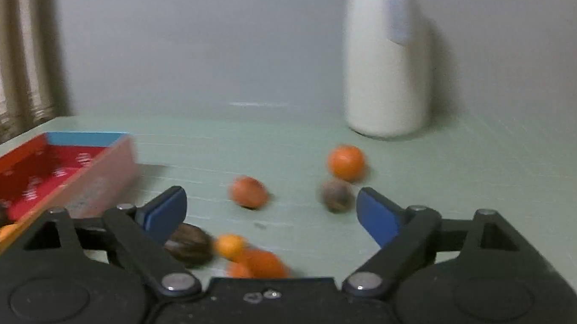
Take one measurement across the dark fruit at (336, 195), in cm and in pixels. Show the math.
Real span ≈ 3.0 cm
Opposite edges: (336, 179), (336, 212)
Span in pixels = 212 - 179 = 33 px
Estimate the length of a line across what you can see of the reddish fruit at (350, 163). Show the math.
Real span ≈ 4.1 cm
Opposite edges: (327, 163), (366, 163)
Span in pixels = 366 - 327 = 39 px
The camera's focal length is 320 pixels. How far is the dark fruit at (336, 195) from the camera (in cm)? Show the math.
Depth = focal length * real span / span in pixels = 320 * 3.0 / 33 = 29.1 cm
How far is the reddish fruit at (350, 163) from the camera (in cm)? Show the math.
Depth = focal length * real span / span in pixels = 320 * 4.1 / 39 = 33.6 cm
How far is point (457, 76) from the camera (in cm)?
49.4
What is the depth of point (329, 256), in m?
0.226
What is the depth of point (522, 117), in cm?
44.2
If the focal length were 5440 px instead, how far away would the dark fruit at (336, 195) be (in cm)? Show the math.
Depth = focal length * real span / span in pixels = 5440 * 3.0 / 33 = 494.5 cm
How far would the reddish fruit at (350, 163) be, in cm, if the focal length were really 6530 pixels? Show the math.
Depth = focal length * real span / span in pixels = 6530 * 4.1 / 39 = 686.5 cm
